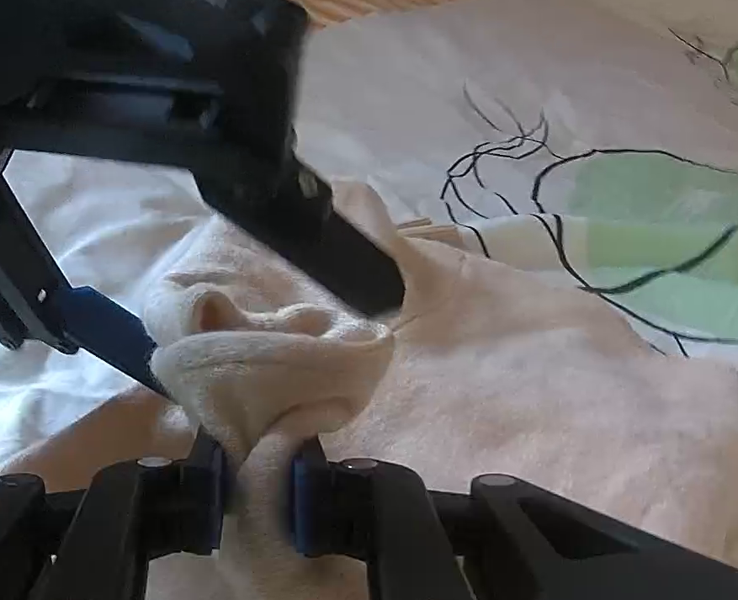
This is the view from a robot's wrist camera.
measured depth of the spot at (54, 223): 27.3 cm
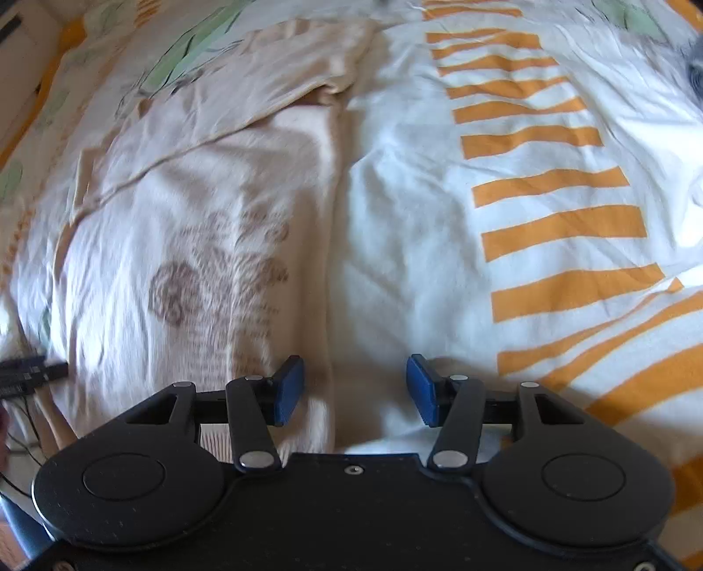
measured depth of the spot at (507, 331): 13.8 cm
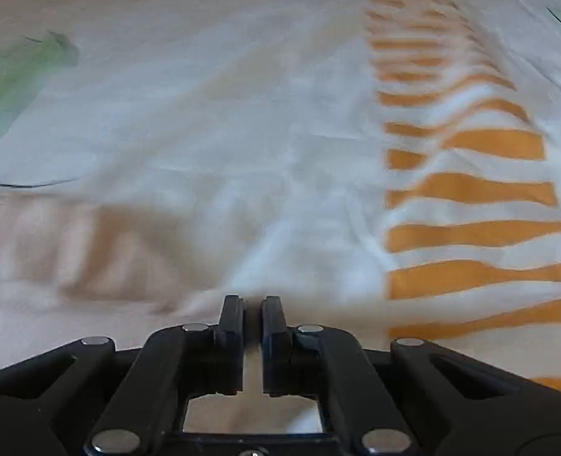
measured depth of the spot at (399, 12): 38.1 cm
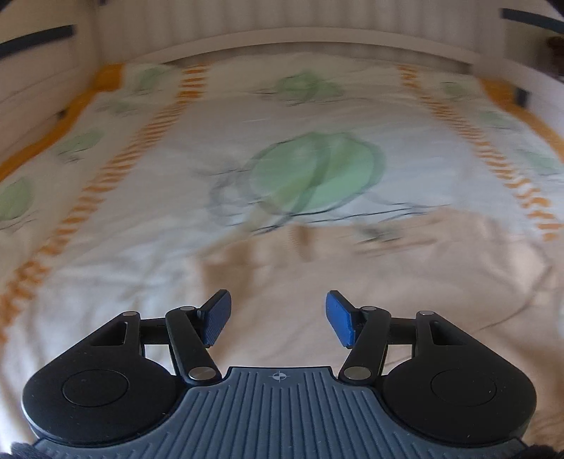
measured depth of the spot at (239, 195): 38.2 cm
